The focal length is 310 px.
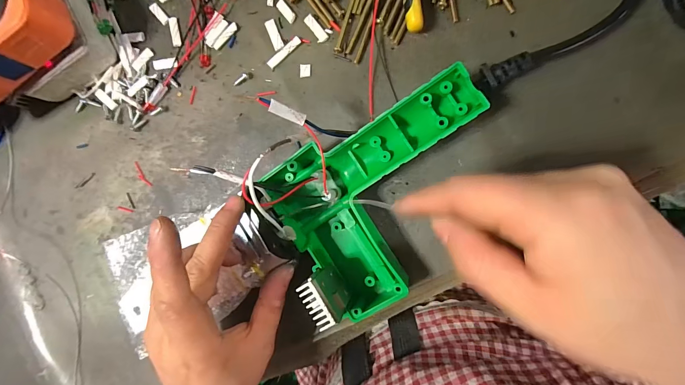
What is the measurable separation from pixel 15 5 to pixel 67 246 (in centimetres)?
18.9

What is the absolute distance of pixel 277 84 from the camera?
0.773 ft

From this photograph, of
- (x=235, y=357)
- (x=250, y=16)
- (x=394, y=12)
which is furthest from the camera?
(x=250, y=16)

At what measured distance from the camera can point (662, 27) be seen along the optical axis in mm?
190

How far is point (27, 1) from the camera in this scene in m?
0.19

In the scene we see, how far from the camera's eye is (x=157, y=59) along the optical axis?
250 millimetres

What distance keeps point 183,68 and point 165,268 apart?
0.569 feet

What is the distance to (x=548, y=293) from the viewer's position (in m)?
0.11

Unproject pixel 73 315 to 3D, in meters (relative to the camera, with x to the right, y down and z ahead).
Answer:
(-0.236, 0.108, 0.271)

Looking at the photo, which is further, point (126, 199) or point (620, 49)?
point (126, 199)

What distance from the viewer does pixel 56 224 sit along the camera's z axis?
0.28 metres

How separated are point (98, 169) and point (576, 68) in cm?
37.1

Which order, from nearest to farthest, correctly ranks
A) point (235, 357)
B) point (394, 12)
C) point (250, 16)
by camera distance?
point (235, 357) → point (394, 12) → point (250, 16)

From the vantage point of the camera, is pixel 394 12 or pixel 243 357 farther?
pixel 394 12

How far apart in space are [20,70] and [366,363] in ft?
1.14

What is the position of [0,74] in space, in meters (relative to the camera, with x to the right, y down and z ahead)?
(-0.236, -0.082, 0.214)

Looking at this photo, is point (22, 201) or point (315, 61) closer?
point (315, 61)

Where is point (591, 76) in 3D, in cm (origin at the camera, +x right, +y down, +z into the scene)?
(16.1, -7.5, 20.0)

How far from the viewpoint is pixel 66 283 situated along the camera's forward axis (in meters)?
0.27

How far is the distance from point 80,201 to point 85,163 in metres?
0.03

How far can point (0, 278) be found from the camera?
11.04 inches

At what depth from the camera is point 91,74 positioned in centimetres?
25.0

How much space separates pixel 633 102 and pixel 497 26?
3.88 inches
